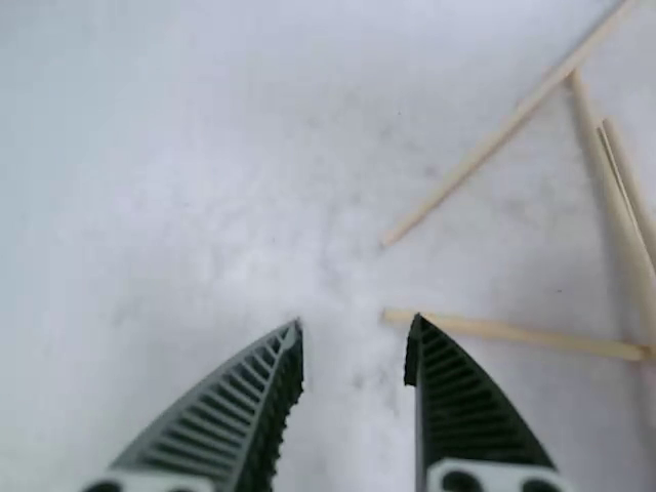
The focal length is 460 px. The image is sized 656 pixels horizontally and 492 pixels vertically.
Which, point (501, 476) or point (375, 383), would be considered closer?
point (501, 476)

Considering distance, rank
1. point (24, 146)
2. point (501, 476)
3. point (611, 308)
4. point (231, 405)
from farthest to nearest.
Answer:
point (24, 146) → point (611, 308) → point (231, 405) → point (501, 476)

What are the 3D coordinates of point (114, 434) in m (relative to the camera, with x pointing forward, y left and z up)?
(0.176, 0.076, -0.073)

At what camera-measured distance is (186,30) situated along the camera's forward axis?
0.225 metres

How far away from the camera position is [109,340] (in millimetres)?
186

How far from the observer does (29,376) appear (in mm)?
189

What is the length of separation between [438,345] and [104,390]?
0.134 metres

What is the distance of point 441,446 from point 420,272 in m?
0.088

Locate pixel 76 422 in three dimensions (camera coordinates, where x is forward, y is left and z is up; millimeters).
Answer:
(180, 93, -70)

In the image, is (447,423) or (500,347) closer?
(447,423)

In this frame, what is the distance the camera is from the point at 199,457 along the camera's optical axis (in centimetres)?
8.7

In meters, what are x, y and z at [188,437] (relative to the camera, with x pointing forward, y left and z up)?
(0.091, 0.025, -0.038)

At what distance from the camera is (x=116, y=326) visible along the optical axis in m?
0.187

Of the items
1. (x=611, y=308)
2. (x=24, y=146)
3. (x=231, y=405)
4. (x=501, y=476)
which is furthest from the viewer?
(x=24, y=146)

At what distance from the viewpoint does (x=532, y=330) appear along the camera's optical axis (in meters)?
0.155

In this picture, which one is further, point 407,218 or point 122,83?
point 122,83

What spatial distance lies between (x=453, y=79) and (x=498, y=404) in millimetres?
135

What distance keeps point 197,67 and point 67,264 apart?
0.105m

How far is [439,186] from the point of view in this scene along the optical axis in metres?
0.176

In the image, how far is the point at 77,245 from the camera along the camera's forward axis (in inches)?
7.92

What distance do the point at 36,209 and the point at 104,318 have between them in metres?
0.065

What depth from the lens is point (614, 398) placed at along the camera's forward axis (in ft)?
0.476

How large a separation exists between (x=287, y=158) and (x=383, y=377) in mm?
95
